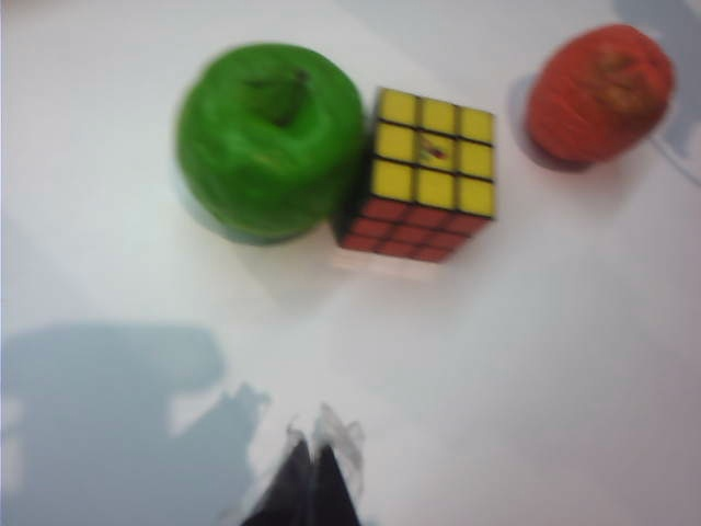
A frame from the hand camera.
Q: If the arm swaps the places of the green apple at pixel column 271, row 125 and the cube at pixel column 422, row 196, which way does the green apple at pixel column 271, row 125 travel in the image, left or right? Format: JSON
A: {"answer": "right"}
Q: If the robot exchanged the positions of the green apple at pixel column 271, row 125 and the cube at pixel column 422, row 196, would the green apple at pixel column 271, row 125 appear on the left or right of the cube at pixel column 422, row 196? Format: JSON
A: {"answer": "right"}
